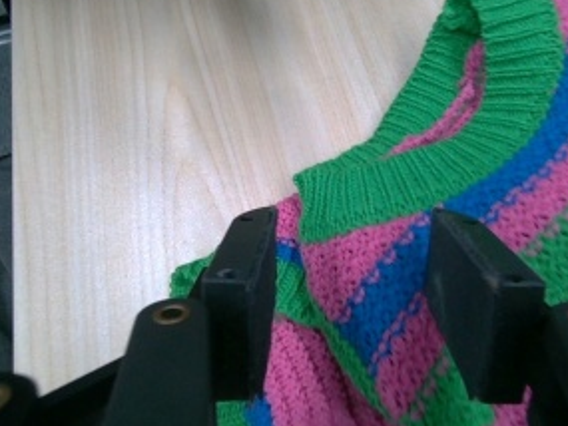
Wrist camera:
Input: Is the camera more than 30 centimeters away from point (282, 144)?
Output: no
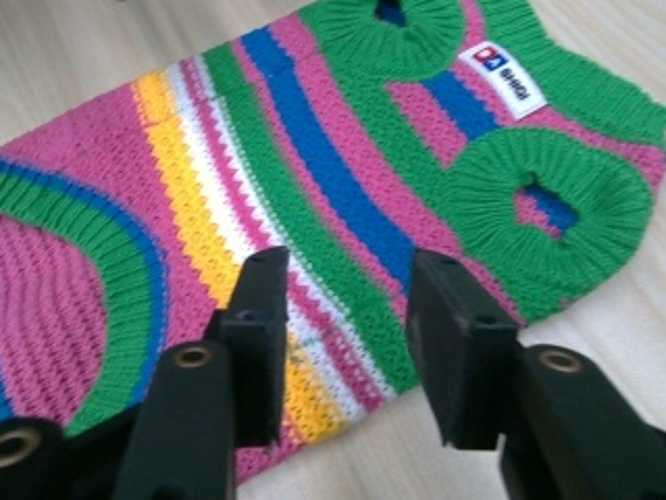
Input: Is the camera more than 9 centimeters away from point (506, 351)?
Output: no
